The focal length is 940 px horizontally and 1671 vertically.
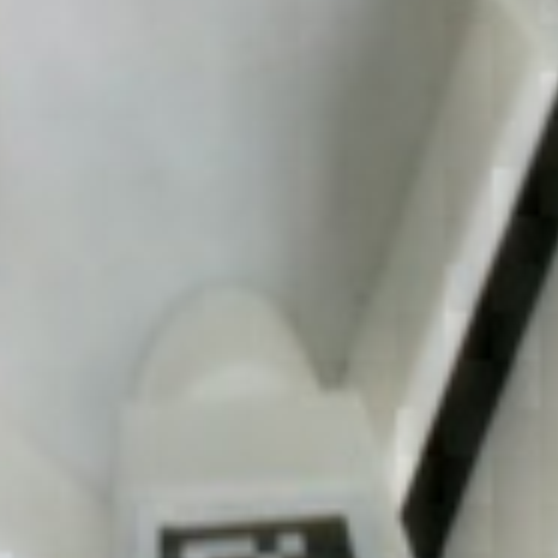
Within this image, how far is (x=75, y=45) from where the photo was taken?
141 millimetres

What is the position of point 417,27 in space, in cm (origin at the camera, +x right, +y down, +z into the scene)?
(2.1, -2.2, 14.8)

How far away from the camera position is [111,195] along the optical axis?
0.145 meters

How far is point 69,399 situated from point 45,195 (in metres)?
0.019

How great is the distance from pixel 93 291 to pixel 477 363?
6.3cm

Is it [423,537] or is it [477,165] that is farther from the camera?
[423,537]

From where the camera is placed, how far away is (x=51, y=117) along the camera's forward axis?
142 millimetres

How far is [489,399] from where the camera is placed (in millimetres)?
158

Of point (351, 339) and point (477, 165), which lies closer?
point (477, 165)

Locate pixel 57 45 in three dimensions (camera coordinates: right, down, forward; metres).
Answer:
(-0.033, -0.020, 0.141)

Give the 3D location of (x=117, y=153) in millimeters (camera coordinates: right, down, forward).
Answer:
(-25, -11, 144)

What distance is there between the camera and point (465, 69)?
5.76 inches

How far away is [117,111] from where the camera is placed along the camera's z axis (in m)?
0.143

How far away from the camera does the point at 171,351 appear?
0.146 m

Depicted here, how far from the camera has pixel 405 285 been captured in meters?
0.141

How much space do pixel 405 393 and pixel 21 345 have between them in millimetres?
60

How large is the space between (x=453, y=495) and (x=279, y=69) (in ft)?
0.165

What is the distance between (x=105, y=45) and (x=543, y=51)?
62 millimetres

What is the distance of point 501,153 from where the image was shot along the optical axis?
125 millimetres
